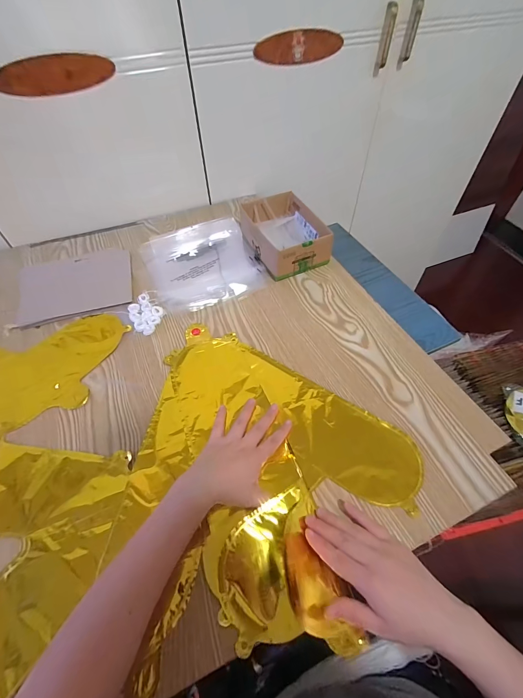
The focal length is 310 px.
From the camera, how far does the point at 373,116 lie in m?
0.801

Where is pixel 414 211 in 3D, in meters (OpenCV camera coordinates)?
(0.670, -0.601, 1.358)

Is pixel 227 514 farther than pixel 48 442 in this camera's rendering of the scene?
No

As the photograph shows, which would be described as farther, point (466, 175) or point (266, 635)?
point (466, 175)

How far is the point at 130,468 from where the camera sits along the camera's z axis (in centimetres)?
40.0

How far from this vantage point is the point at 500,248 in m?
2.070

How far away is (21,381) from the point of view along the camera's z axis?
1.598ft

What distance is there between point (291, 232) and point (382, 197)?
0.976m

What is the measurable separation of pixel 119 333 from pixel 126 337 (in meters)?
0.016

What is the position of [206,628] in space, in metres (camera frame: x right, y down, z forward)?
(-0.055, 0.278, 0.309)

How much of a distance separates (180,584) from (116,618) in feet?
0.266

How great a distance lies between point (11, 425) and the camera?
0.446 meters

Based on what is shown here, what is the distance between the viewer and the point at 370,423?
1.426 feet

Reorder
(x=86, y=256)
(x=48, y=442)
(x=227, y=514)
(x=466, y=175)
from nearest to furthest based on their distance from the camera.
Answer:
(x=227, y=514), (x=48, y=442), (x=86, y=256), (x=466, y=175)

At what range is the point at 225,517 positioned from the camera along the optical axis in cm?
36.4

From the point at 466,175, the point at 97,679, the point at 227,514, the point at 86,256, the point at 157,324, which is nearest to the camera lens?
the point at 97,679

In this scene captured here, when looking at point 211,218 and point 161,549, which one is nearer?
point 161,549

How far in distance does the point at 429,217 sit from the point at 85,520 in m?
1.542

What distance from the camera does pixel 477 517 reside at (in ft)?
1.953

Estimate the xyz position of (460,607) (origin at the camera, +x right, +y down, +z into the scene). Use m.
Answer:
(0.186, 0.241, 0.289)

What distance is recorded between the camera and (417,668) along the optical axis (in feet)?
1.320

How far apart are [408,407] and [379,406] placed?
42 mm

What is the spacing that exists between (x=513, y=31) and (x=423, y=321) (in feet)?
3.281
